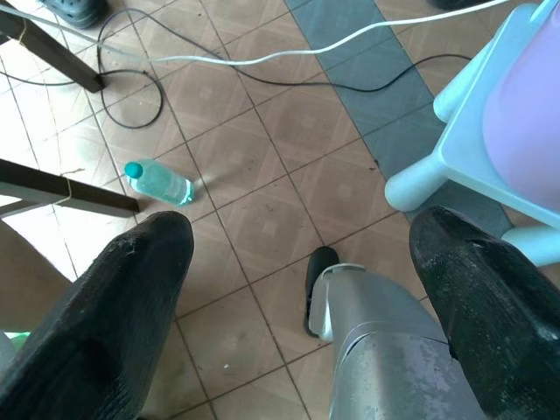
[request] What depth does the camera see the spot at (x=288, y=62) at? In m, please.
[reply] around 0.851 meters
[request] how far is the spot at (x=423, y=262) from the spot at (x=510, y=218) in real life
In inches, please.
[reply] around 30.8 inches
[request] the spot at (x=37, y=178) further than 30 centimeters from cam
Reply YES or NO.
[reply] YES
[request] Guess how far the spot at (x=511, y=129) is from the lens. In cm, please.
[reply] around 40.1 centimeters
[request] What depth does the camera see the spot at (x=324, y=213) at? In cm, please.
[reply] around 79.1 centimeters
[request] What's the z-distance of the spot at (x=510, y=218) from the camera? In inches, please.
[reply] around 29.1 inches
